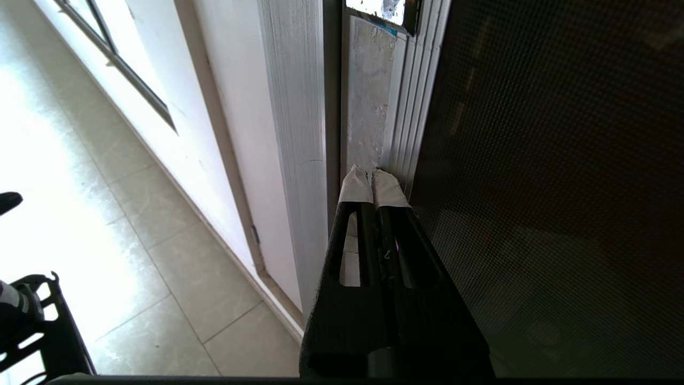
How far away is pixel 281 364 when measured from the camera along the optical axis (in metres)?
1.321

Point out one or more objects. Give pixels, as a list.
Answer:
- dark glass (561,161)

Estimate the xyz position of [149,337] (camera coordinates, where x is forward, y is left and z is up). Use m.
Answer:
(1.392, 0.786, -0.586)

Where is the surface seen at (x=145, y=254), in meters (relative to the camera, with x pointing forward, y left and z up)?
(1.636, 0.944, -0.288)

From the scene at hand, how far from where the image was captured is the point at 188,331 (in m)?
1.409

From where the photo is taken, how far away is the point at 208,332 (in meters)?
1.405

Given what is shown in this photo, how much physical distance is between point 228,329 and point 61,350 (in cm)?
94.8

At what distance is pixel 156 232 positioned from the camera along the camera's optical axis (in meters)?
1.708

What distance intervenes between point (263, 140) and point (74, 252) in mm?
1533

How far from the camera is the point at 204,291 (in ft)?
4.992

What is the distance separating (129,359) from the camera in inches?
52.27

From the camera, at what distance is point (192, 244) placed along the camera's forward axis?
1.670 metres

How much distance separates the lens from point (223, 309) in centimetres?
146.6

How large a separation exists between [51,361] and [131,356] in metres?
0.991
